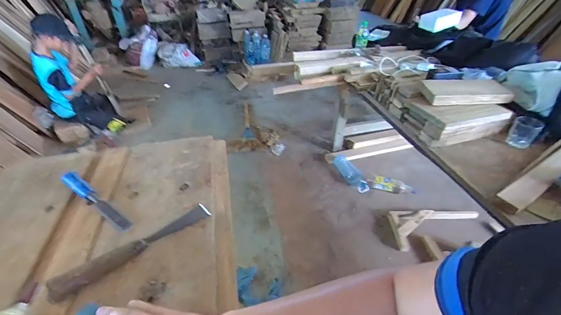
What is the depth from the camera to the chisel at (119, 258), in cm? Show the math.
Edges: (47, 295), (210, 212)
Real size across the view ≈ 30.3 cm
Size in pixels = sqrt((210 - 47)^2 + (295 - 212)^2) = 183 px
Focal length ≈ 280 px
Depth = focal length * real size / size in pixels = 280 * 30.3 / 183 = 46.4 cm
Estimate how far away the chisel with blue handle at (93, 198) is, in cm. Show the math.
Edges: (65, 173), (129, 227)
Real size across the view ≈ 16.6 cm
Size in pixels = sqrt((129 - 65)^2 + (227 - 173)^2) = 84 px
Depth = focal length * real size / size in pixels = 280 * 16.6 / 84 = 55.3 cm
